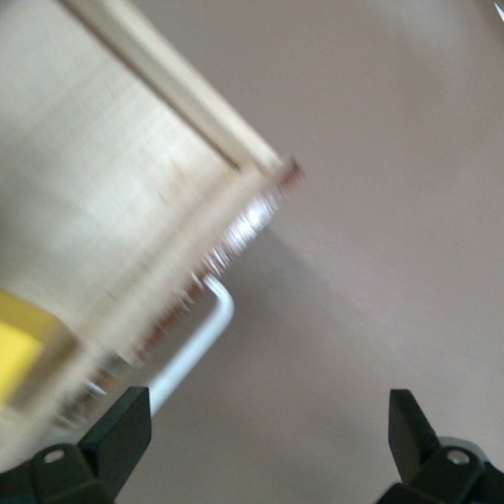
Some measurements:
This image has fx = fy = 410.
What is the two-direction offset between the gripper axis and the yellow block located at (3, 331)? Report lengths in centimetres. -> left 13.5 cm, up 2.2 cm
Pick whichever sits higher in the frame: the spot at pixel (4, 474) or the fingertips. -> the fingertips
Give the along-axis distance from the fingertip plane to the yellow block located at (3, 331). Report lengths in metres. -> 0.039 m
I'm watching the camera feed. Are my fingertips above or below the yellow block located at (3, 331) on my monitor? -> below
